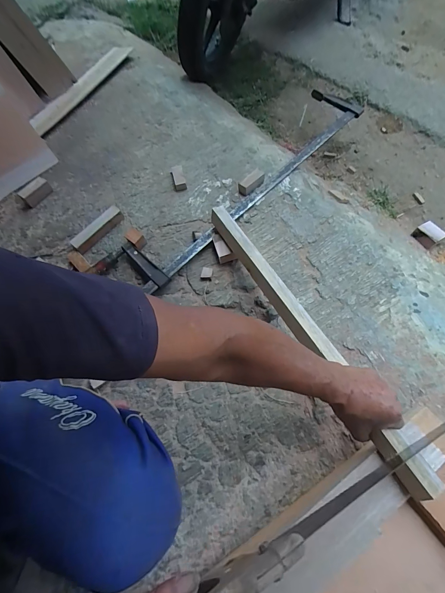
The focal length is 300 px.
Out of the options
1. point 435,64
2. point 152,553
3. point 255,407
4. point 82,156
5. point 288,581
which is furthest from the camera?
point 435,64

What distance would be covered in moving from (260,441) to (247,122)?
97.0 centimetres

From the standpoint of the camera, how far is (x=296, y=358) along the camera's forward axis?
0.37 m

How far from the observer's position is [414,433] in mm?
469

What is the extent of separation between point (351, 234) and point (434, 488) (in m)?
0.53

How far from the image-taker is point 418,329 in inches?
24.45

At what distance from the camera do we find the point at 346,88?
111.0cm

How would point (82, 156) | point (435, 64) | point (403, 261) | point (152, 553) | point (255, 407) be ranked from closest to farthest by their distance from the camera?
1. point (152, 553)
2. point (255, 407)
3. point (403, 261)
4. point (82, 156)
5. point (435, 64)

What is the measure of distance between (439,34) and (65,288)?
188.1 cm

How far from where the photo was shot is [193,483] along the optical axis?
55.0 cm

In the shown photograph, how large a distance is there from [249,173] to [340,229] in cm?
28.9

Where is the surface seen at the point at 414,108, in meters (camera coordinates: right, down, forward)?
(0.646, -0.632, 1.016)

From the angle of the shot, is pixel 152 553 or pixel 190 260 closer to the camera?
pixel 152 553

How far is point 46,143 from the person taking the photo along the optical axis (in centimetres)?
89.9

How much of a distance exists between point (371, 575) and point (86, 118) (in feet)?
4.29

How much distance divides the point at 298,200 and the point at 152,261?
413mm

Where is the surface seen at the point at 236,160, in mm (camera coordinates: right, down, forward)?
(39, -393, 873)

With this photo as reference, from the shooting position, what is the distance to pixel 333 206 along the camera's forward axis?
80.1cm

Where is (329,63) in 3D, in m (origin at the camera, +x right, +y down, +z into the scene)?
(0.407, -0.884, 1.146)

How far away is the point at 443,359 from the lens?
1.950ft

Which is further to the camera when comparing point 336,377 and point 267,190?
point 267,190

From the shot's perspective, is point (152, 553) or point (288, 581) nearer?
point (152, 553)

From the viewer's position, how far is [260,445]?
0.57 m
